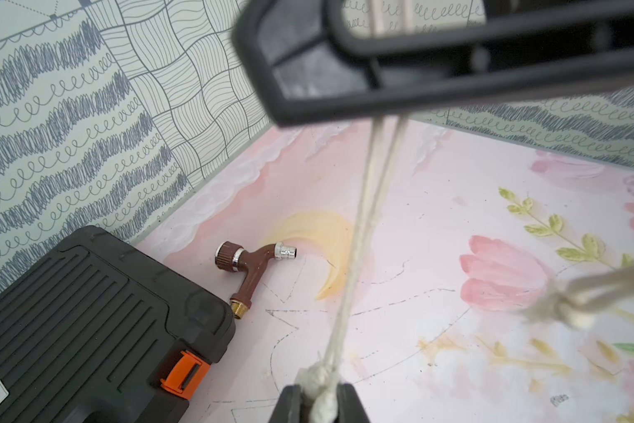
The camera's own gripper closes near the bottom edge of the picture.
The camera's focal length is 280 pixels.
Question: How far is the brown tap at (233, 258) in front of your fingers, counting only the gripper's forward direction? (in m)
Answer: 0.270 meters

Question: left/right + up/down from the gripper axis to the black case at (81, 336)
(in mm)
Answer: Left: 245 millimeters, down: 124 millimeters

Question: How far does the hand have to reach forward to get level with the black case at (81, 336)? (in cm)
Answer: 15.5 centimeters

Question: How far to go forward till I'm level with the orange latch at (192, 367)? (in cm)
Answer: 13.7 centimeters

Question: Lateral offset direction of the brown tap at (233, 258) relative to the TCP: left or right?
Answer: Left

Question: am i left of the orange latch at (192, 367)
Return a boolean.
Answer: False

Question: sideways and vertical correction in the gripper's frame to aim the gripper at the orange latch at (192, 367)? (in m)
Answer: Left: 0.128 meters, down: 0.145 meters

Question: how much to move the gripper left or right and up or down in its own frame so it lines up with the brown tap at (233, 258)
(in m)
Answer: Left: 0.116 meters, down: 0.102 meters

